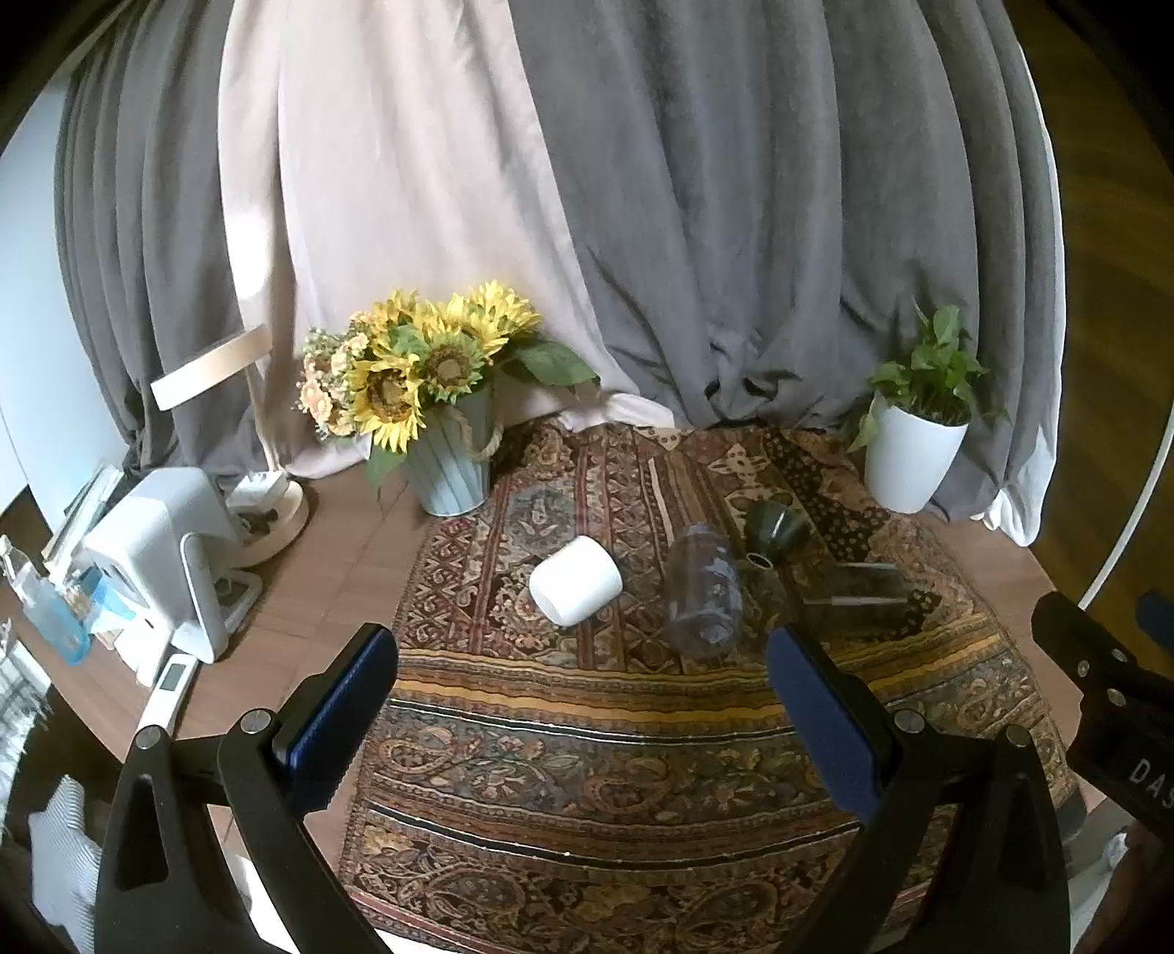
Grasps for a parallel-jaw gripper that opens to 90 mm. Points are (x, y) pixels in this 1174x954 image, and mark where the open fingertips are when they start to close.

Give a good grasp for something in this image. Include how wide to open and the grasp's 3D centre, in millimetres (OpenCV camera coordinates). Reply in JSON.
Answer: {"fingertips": [[655, 580], [744, 584]], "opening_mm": 84, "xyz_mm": [108, 77, 396]}

